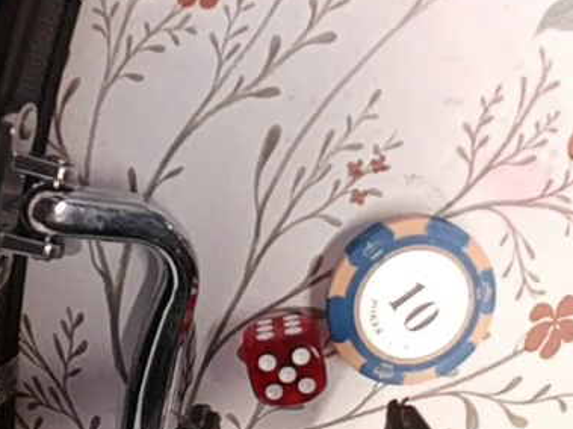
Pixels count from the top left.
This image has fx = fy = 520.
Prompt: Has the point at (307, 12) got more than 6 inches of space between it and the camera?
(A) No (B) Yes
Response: (A) No

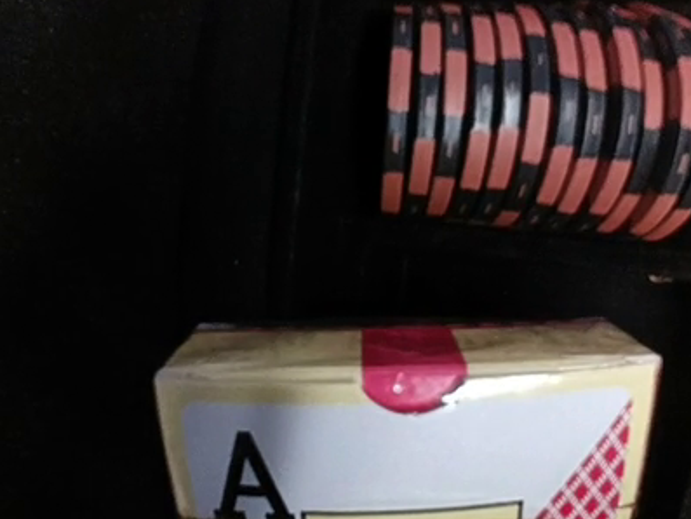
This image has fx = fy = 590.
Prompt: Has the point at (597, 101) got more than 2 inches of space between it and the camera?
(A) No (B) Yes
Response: (B) Yes

